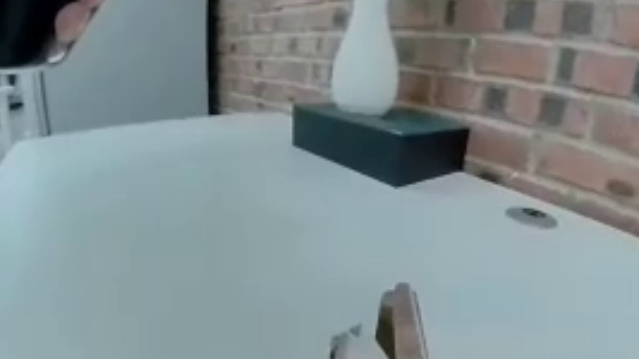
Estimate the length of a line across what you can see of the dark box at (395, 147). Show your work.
Actual size ≈ 28.3 cm
Edge pixels: (293, 142), (465, 151)
Size in pixels = √((465 − 293)² + (151 − 142)²) = 172 px
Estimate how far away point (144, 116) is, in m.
1.052
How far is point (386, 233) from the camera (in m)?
0.346
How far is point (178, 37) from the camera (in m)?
1.031
